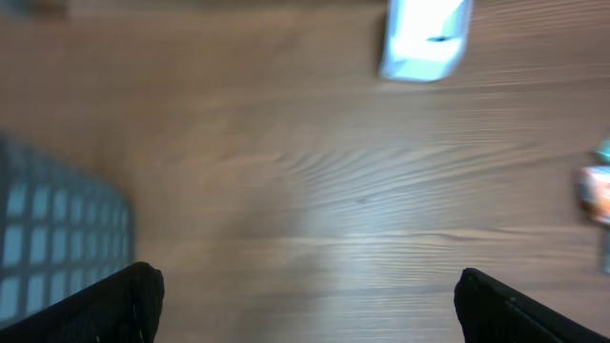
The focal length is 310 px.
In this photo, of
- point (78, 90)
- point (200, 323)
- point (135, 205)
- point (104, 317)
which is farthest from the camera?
point (78, 90)

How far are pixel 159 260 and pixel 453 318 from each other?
15.69 inches

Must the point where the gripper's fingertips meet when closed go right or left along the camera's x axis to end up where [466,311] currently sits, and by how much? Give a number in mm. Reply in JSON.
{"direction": "right", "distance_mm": 48}

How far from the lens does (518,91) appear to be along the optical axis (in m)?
0.470

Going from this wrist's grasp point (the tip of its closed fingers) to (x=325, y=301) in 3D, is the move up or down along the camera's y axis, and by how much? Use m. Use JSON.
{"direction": "down", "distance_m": 0.136}

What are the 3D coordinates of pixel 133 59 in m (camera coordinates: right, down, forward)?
(-0.278, -0.183, 0.495)

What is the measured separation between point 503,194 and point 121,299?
0.483 m

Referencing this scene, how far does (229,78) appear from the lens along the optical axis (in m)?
0.484

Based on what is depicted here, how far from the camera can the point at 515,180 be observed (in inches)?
17.28

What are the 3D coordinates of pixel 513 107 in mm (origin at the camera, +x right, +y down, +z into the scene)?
(313, -99, 465)

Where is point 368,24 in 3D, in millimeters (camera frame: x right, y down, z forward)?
(101, -242, 502)

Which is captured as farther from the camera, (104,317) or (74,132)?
(74,132)

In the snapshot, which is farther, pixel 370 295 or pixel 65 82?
pixel 65 82

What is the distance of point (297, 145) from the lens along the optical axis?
1.497 ft

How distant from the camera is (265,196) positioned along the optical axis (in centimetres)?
44.0

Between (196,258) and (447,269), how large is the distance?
33.9 centimetres

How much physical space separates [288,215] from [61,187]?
0.255 m

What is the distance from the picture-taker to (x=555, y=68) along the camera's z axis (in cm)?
47.8

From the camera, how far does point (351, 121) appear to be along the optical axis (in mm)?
463

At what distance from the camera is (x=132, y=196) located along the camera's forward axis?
0.444 m

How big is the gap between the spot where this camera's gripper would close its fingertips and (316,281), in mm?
336

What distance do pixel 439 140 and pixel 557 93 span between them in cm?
20.2

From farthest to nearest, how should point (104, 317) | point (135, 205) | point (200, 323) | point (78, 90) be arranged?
point (78, 90) → point (135, 205) → point (200, 323) → point (104, 317)

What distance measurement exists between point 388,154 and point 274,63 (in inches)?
8.93

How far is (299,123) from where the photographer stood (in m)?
0.464

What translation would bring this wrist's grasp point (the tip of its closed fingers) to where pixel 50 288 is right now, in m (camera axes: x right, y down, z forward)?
(-0.205, 0.060, 0.152)

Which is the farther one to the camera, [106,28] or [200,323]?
[106,28]
